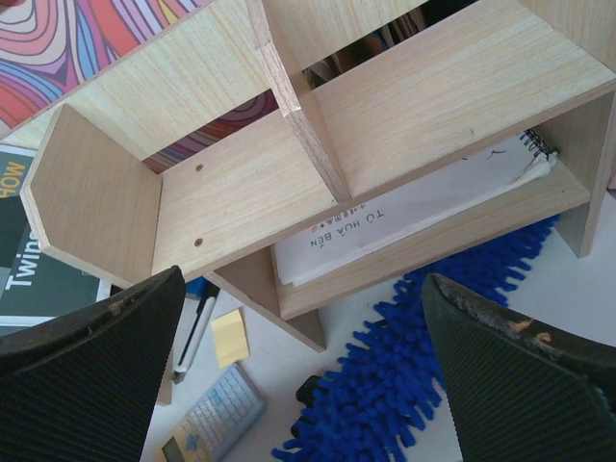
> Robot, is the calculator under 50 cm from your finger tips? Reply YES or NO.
YES
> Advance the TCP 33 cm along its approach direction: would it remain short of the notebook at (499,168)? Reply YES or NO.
NO
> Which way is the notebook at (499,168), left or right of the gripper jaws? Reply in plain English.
My answer: right.
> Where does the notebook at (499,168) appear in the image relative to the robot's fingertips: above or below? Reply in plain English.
In the image, the notebook at (499,168) is above the robot's fingertips.
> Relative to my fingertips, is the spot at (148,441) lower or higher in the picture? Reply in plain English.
In the picture, the spot at (148,441) appears lower than the fingertips.
